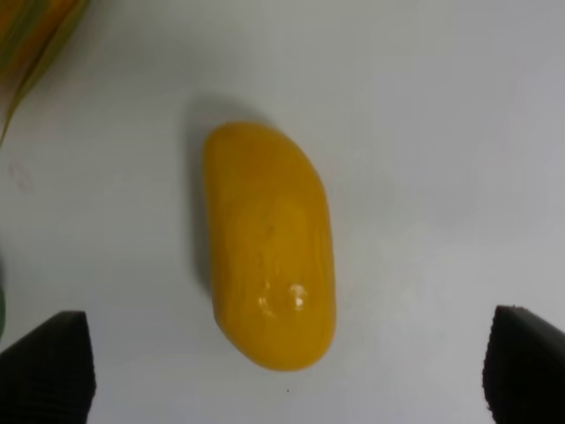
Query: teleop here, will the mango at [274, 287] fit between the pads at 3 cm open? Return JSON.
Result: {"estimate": false}
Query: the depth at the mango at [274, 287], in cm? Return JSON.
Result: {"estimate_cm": 23.5}
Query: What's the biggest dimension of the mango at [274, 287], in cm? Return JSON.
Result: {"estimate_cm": 11.5}
